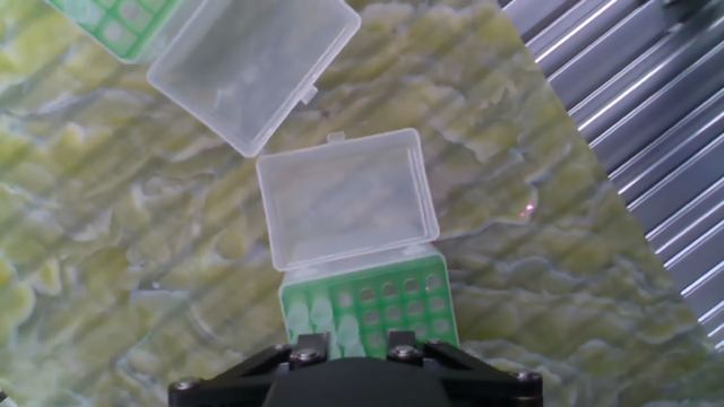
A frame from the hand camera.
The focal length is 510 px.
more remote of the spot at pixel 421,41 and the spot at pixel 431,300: The spot at pixel 421,41.
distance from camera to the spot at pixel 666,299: 54.9 cm.
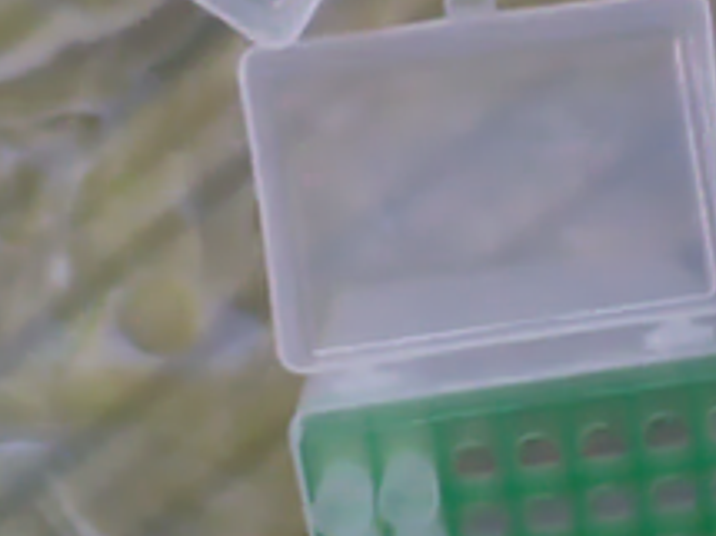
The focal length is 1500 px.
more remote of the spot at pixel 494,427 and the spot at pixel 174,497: The spot at pixel 174,497.
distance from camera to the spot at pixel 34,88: 50.4 cm.
